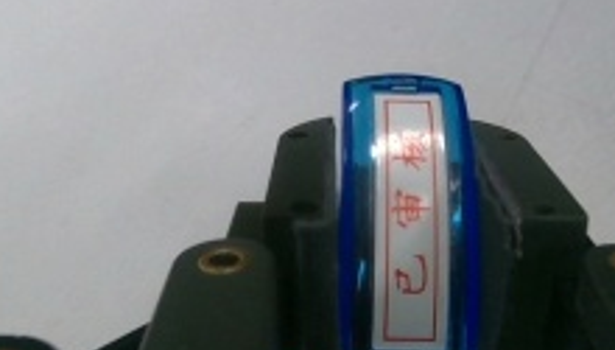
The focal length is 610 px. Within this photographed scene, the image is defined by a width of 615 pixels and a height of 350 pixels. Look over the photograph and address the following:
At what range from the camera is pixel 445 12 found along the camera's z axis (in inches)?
10.95

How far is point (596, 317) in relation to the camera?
70 mm

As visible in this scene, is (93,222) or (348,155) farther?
(93,222)

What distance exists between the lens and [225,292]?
0.241 feet

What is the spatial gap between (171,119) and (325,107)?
59 millimetres

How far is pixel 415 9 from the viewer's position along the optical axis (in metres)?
0.278

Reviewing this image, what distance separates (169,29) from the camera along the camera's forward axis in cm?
26.3

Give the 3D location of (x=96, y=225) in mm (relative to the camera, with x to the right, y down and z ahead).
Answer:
(-71, 17, 210)

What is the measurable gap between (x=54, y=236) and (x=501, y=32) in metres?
0.202

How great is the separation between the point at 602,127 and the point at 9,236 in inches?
8.95

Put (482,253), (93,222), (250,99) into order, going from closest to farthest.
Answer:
(482,253) < (93,222) < (250,99)

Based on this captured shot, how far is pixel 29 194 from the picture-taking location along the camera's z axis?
215mm

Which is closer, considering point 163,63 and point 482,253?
point 482,253

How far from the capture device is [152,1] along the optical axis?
27.1cm

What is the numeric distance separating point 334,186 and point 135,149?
14.8 centimetres

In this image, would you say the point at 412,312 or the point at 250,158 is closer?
the point at 412,312

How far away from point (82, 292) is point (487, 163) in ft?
0.476

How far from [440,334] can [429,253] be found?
13mm

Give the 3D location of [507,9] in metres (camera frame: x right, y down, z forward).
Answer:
(0.093, -0.076, 0.281)

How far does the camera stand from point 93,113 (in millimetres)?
237

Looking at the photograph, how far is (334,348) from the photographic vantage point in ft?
0.300

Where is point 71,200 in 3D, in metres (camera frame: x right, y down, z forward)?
(-0.081, 0.009, 0.215)

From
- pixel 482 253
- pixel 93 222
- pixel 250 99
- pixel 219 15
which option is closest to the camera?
pixel 482 253
